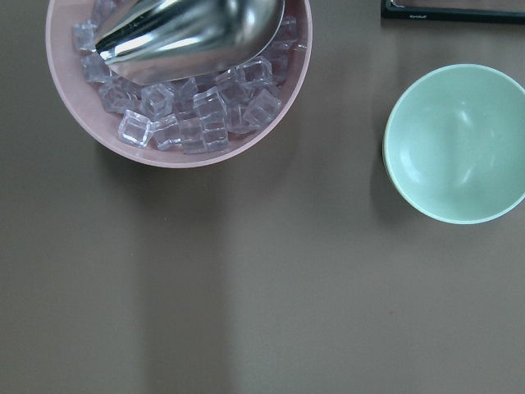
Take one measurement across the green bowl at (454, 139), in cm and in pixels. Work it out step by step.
Actual size ~ 13.2 cm
Opposite edges: (454, 65), (454, 222)
Apparent size = 222 - 65 = 157 px
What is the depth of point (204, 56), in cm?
28.7
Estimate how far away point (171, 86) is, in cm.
31.3
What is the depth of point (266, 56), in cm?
31.2
